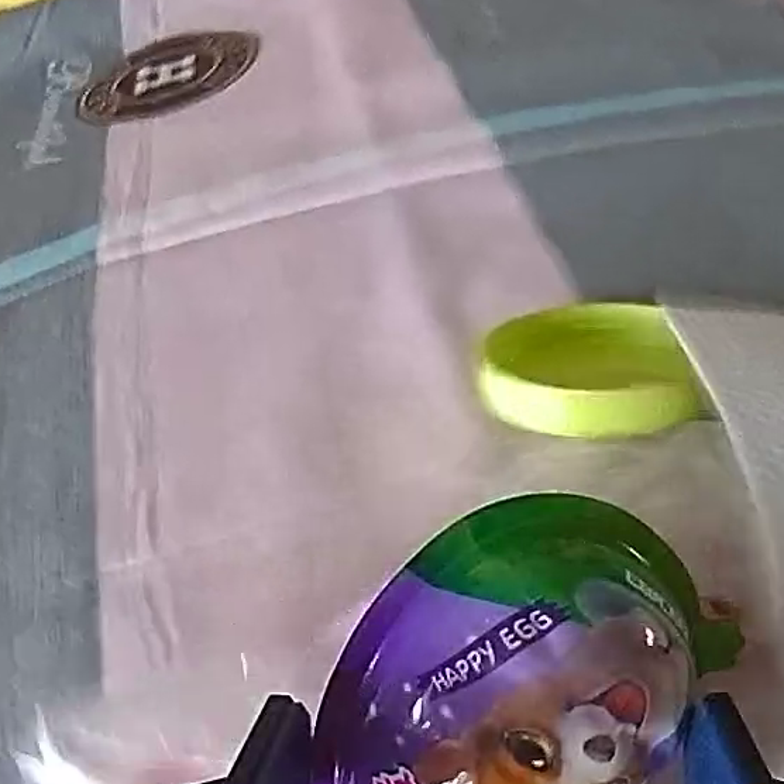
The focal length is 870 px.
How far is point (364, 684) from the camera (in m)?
0.117
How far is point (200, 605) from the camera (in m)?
0.181
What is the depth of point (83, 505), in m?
0.197
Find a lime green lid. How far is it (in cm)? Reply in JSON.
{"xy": [576, 372], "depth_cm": 19.3}
